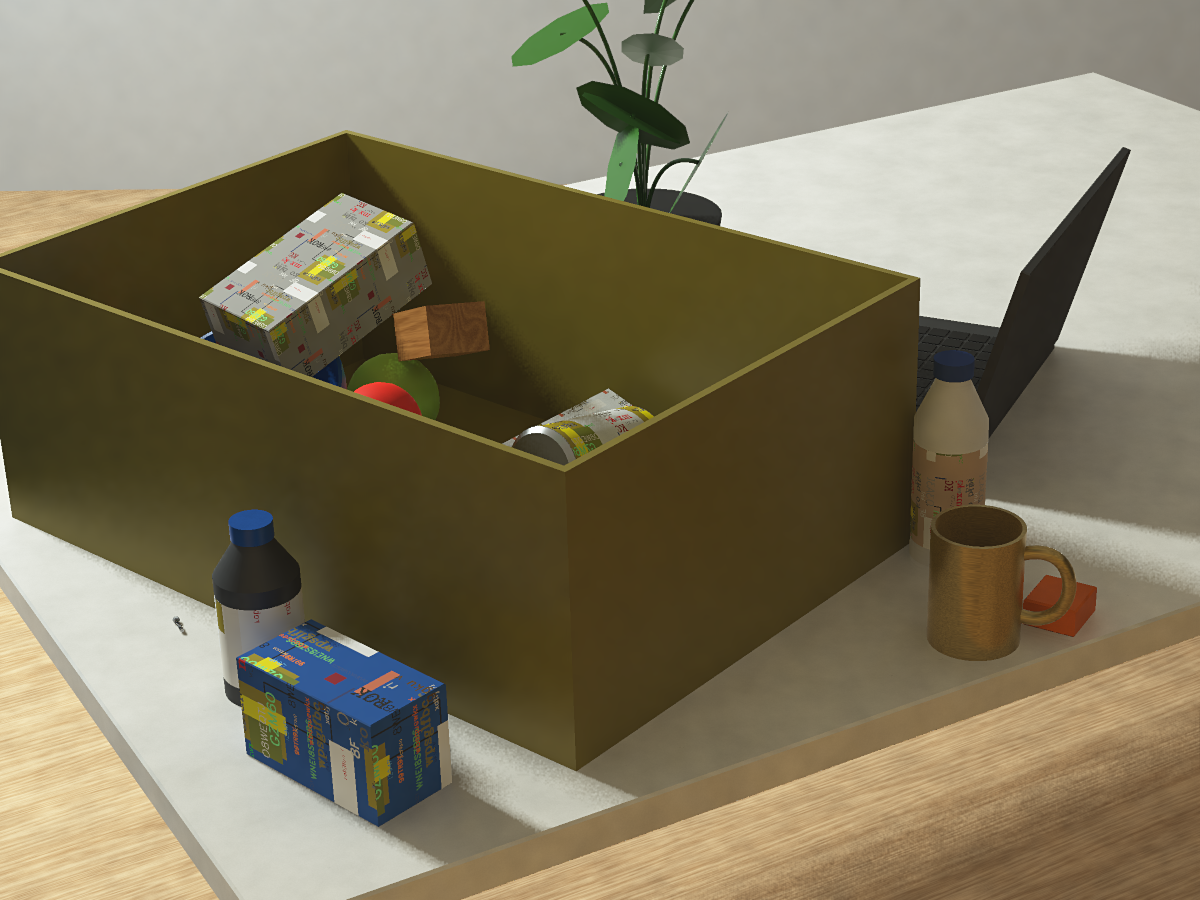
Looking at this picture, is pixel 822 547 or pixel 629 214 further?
pixel 629 214

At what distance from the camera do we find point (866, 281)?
173.6 centimetres

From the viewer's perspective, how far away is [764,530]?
1635 mm

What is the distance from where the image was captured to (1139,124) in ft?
8.90

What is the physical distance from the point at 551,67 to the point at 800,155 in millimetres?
1946

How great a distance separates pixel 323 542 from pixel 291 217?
1.612 ft

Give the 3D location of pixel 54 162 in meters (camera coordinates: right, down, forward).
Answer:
(-1.087, -0.573, 4.645)

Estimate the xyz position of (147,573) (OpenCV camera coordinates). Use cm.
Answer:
(-34.6, 9.5, 178.5)

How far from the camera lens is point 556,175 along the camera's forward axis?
4616 millimetres

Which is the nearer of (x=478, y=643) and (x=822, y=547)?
(x=478, y=643)

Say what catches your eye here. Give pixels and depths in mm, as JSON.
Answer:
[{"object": "block", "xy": [441, 331], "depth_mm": 1889}, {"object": "box", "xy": [345, 721], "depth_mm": 1466}]

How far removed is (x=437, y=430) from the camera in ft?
4.93

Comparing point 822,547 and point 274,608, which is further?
point 822,547

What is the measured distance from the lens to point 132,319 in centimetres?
167.9

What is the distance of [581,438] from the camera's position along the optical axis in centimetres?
171.7

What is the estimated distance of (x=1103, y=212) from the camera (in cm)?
203.9

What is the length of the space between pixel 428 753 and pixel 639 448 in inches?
9.38

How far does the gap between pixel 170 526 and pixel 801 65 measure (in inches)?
116.41
